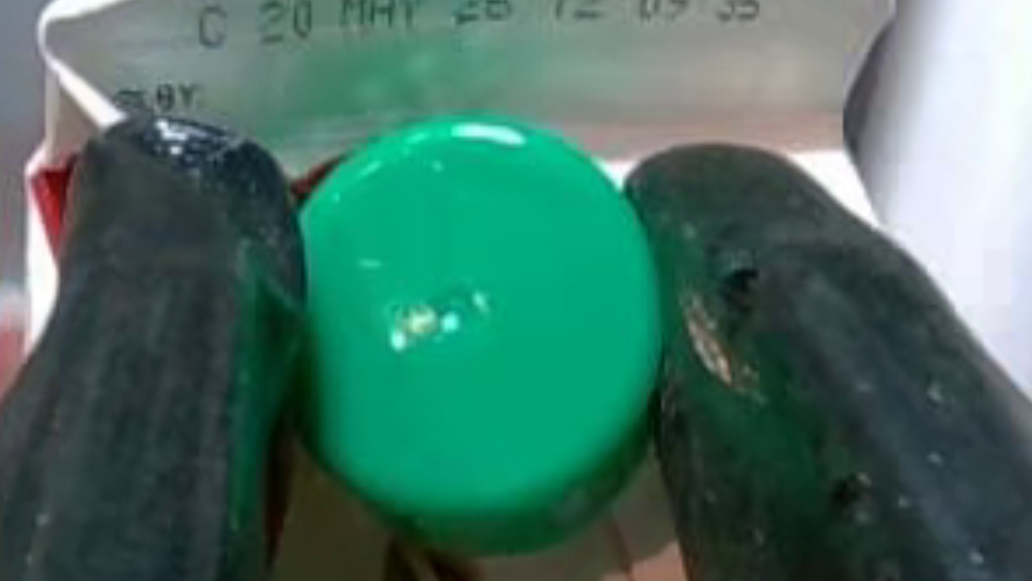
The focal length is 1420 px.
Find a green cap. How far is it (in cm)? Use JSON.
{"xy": [484, 285], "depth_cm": 8.9}
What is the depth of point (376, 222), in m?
0.091
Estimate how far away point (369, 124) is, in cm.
10.9
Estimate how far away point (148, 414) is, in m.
0.065
